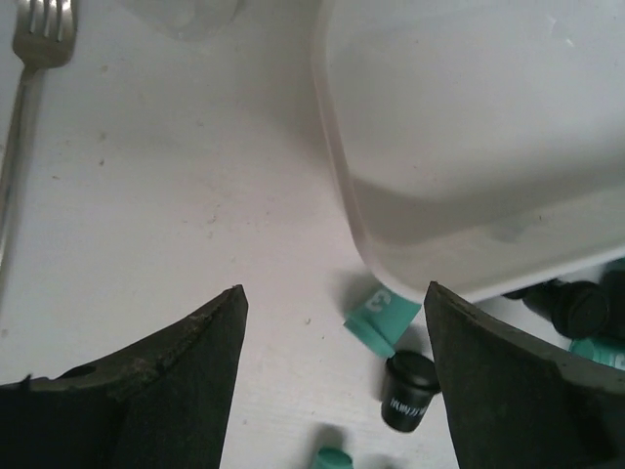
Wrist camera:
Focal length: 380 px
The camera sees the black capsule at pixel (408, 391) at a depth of 223 mm.
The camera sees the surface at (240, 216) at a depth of 224 mm.
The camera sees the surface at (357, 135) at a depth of 225 mm.
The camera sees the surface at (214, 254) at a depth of 225 mm.
